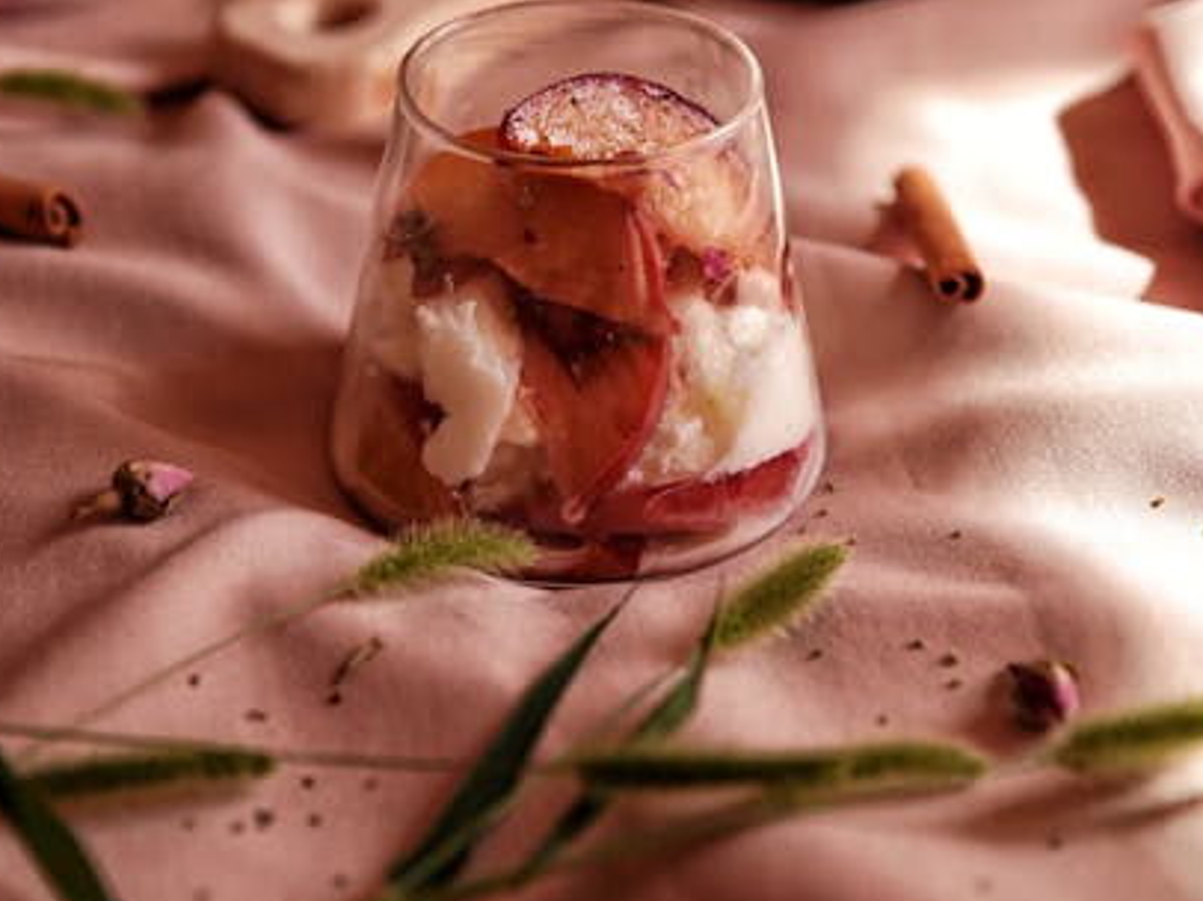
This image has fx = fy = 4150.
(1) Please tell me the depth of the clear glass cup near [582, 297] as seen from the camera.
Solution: It's 0.657 meters away.
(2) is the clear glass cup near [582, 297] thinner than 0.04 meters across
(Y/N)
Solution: N
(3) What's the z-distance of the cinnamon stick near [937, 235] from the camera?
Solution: Maybe 0.745 meters.
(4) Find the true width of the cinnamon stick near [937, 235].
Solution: Close to 0.009 meters.
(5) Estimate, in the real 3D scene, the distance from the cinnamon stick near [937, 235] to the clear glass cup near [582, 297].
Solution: Straight line: 0.110 meters.
